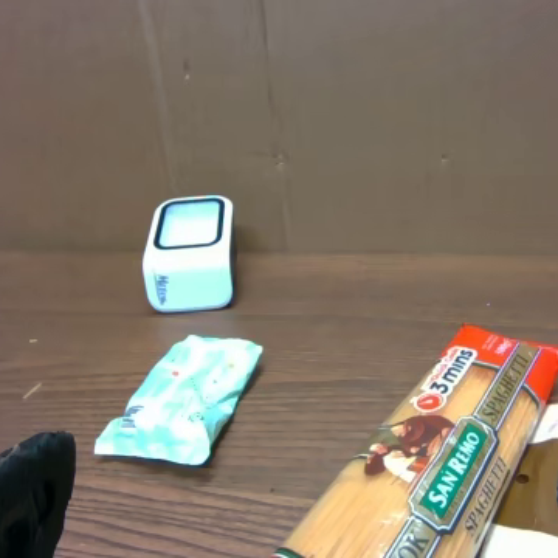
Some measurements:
**Question:** Distance from the jaw tips to the orange pasta pack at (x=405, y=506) along the approach axis (cm)?
**Answer:** 11.5 cm

**Question:** my fingertips and the crinkly green plastic packet, less than 60 cm apart? Yes or no?
**Answer:** yes

**Question:** For the orange pasta pack, what's the left/right correction for the gripper (cm)?
**Answer:** 4.7 cm right

**Question:** Am I supposed to move up or down in my camera frame to point at the orange pasta pack?
**Answer:** down

